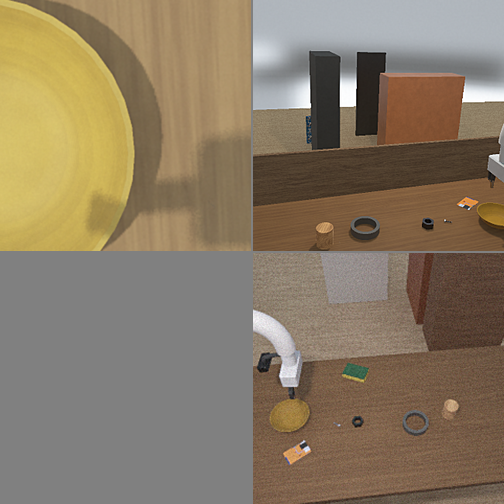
**Question:** Distance, the surface at (90,166) to the surface at (79,181) in cm? Tell me briefly.
**Answer:** About 1.1 cm, straight-line.

**Question:** Does the surface at (184,101) fall at a range of less than 50 cm from the camera?
**Answer:** Yes.

**Question:** Can you tell how far the surface at (20,221) is from the camera in cm? Tell me briefly.
**Answer:** Roughly 25.8 cm from the viewpoint.

**Question:** Looking at this photo, what's the depth of the surface at (126,187) in cm? Tell me briefly.
**Answer:** Roughly 23.0 cm.

**Question:** Looking at this photo, what's the depth of the surface at (90,166) in cm? Tell me briefly.
**Answer:** 25.2 cm.

